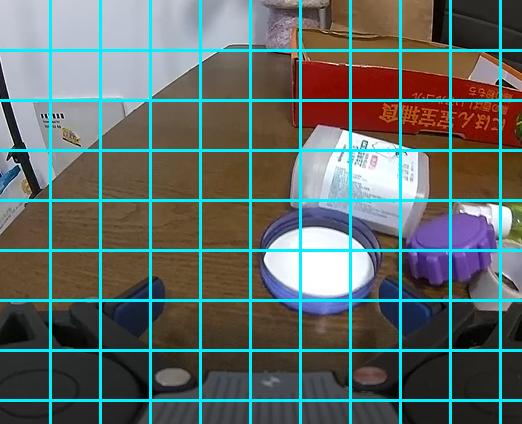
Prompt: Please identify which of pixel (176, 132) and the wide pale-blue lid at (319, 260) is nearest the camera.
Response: the wide pale-blue lid at (319, 260)

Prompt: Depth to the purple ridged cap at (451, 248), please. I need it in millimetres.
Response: 154 millimeters

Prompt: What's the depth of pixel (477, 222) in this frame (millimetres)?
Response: 159 millimeters

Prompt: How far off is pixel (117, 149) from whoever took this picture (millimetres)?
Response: 308 millimeters

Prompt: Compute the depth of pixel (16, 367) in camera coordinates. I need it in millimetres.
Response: 52 millimeters

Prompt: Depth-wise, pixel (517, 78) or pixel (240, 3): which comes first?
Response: pixel (517, 78)

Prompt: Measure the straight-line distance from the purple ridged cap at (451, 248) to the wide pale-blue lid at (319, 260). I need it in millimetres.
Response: 74 millimeters

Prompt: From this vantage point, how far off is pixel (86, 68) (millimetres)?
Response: 837 millimeters

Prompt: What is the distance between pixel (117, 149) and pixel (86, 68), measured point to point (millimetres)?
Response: 743 millimeters

